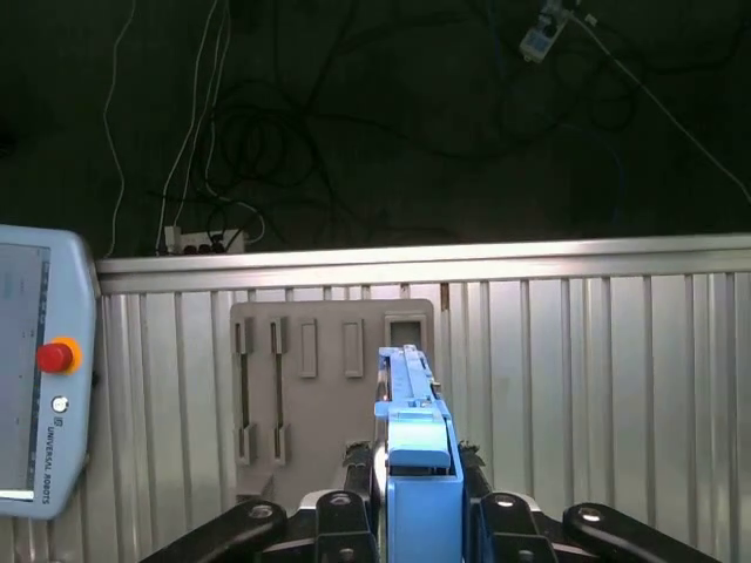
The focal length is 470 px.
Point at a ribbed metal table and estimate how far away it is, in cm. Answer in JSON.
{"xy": [587, 388], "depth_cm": 46.4}
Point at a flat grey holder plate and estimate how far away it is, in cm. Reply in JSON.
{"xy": [311, 400], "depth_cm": 47.2}
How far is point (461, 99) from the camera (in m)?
1.276
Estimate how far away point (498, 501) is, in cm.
11.2
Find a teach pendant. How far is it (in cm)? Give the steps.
Position in the image: (41, 375)
Edge pixels: (49, 229), (49, 520)
Apparent size = 520 − 229 = 291 px
Physical size ≈ 29.5 cm
Distance from the camera = focal length × physical size / apparent size = 470 × 29.5 / 291 = 47.6 cm
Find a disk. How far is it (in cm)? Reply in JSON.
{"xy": [413, 424], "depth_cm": 14.2}
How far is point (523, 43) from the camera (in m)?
1.238
